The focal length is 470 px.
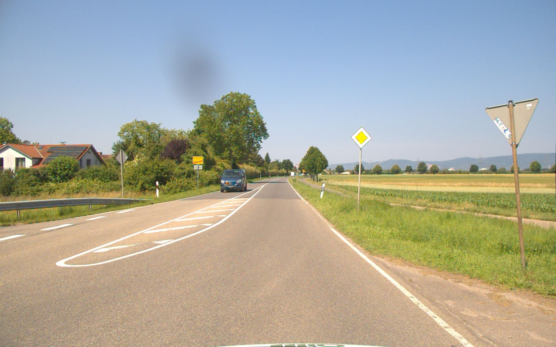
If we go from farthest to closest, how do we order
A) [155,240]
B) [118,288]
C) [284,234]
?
[284,234]
[155,240]
[118,288]

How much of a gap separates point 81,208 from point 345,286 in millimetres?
16920

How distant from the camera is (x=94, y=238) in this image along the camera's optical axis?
1149 centimetres

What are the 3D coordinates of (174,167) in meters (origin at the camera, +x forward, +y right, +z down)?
(54.99, -12.68, -0.37)

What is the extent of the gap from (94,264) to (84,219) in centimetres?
1007

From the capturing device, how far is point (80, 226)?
14897 mm

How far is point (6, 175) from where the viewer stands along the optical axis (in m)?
55.7

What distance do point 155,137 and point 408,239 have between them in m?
55.4

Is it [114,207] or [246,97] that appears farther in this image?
[246,97]

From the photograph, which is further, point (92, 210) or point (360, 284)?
point (92, 210)

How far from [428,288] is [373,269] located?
1154 millimetres

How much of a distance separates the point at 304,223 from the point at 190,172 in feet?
122

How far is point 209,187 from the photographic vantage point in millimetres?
45256

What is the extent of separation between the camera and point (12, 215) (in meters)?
17.1

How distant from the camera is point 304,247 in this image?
9.78m

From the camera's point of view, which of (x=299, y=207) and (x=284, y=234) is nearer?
(x=284, y=234)

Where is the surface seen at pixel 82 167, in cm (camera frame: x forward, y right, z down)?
(7006, -2990, -40)

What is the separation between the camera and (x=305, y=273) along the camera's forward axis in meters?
7.13

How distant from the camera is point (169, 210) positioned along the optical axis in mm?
20650

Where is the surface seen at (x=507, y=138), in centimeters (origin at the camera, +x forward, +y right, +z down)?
(800, 385, -52)

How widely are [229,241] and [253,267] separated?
294 cm

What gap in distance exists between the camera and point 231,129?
7638 cm

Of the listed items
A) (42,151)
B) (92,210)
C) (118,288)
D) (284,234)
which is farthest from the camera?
(42,151)
